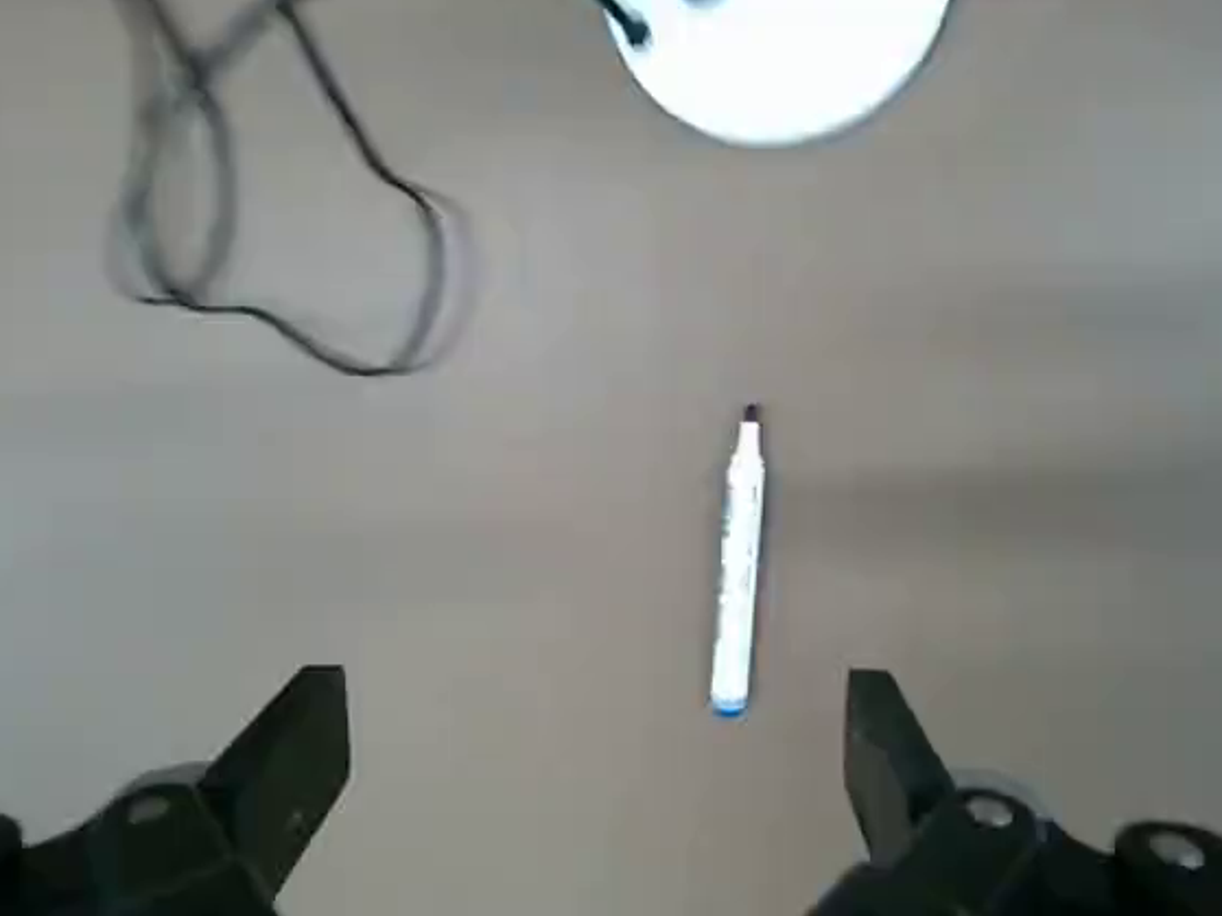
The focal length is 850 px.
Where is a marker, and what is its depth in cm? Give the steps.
Location: (737, 600)
Edge pixels: (728, 716), (750, 404)
Apparent span = sqrt((750 - 728)^2 + (716 - 404)^2) = 313 px
True span: about 13.7 cm
Depth = focal length * true span / apparent span = 850 * 13.7 / 313 = 37.2 cm
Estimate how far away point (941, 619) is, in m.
0.36
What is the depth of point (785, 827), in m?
0.38
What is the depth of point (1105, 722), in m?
0.35
